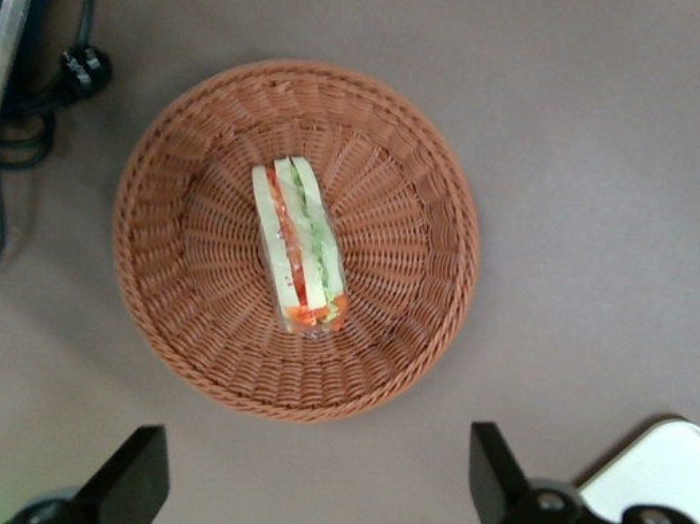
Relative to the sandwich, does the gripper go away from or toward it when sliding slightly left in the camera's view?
toward
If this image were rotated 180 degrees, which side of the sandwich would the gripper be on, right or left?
left
